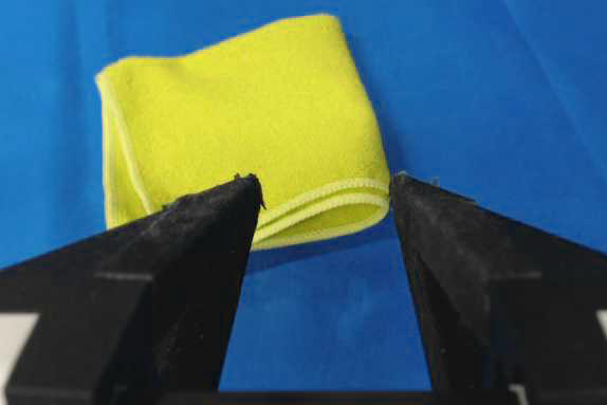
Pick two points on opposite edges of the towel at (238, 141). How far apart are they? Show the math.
Real size ≈ 14.8 cm
Endpoints: (103, 169), (373, 115)
Size in pixels = √((373 - 103)² + (169 - 115)²) = 275 px
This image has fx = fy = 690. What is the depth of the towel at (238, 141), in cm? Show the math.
Depth = focal length × real size / size in pixels = 690 × 14.8 / 275 = 37.1 cm
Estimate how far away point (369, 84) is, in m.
0.418
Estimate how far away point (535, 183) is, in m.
0.368
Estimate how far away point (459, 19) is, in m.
0.445
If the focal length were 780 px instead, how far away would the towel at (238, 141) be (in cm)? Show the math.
Depth = focal length × real size / size in pixels = 780 × 14.8 / 275 = 42.0 cm
